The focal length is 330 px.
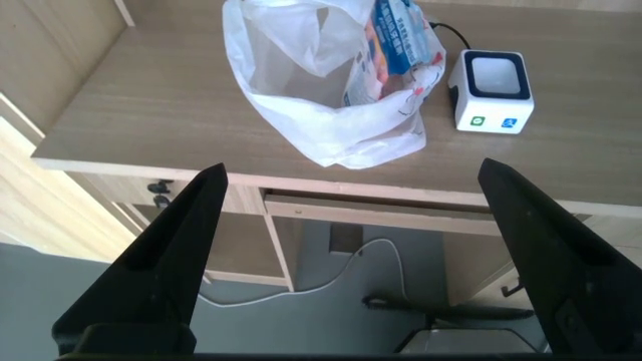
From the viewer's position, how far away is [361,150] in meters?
0.406

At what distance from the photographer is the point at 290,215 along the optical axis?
57.2 cm

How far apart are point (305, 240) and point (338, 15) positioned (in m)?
0.795

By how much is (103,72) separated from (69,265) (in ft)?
3.020

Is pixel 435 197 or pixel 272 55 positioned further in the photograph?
pixel 272 55

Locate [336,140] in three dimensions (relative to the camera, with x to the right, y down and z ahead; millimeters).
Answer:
(15, -55, 380)

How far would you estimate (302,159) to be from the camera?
1.515 ft

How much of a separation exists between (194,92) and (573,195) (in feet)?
1.893

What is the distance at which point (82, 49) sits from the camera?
557 millimetres

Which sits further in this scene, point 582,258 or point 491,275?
point 491,275

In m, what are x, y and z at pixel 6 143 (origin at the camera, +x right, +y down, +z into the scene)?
(-0.502, -0.072, 0.515)

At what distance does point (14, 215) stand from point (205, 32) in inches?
26.06

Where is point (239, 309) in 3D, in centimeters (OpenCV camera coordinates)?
(-26.5, 38.0, 103.8)

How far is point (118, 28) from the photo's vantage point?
2.038 ft

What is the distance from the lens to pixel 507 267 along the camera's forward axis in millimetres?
713

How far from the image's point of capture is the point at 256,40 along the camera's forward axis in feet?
1.519

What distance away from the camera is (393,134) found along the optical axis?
1.399 ft

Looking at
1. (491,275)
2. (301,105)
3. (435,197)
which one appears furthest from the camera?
(491,275)

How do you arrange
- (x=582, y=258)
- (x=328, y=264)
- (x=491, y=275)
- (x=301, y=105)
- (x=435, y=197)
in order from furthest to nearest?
(x=328, y=264)
(x=491, y=275)
(x=435, y=197)
(x=301, y=105)
(x=582, y=258)

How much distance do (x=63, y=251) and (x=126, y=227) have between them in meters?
0.470

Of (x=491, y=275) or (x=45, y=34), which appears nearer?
(x=45, y=34)

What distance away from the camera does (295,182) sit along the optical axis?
45.0cm

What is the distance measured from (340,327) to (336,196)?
0.624m
